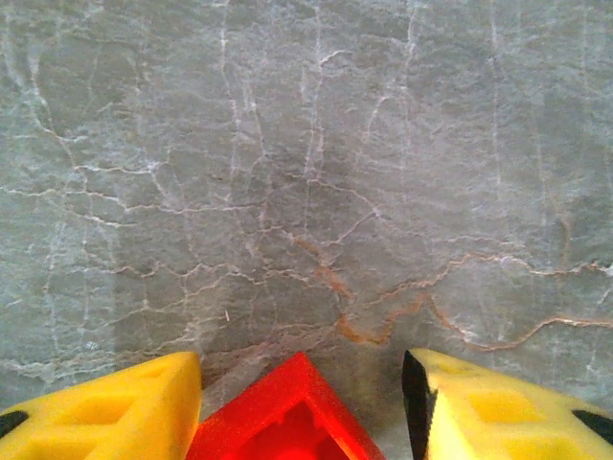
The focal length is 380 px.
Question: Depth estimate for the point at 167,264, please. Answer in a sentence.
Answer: It's 91 mm away.

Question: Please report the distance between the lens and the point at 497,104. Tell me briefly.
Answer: Estimated at 90 mm.

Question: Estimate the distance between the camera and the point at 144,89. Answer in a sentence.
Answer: Its depth is about 87 mm.

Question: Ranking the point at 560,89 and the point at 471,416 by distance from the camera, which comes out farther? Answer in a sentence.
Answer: The farther one is the point at 560,89.

